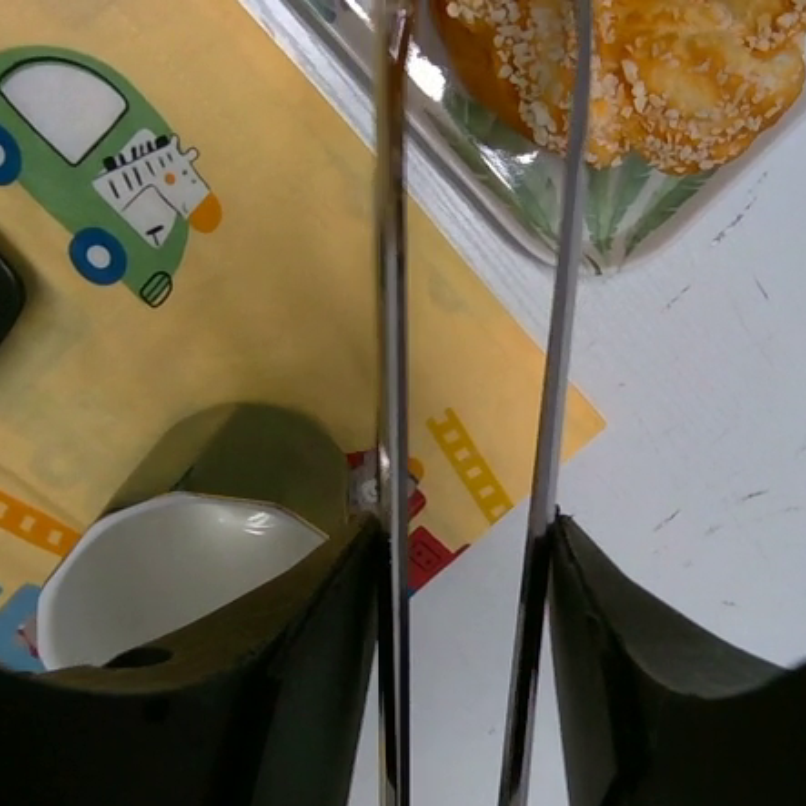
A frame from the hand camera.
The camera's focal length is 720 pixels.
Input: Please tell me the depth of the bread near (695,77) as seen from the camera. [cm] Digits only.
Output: 18.7
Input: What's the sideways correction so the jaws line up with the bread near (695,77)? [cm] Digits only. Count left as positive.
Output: -5.9
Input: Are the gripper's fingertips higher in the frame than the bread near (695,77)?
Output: no
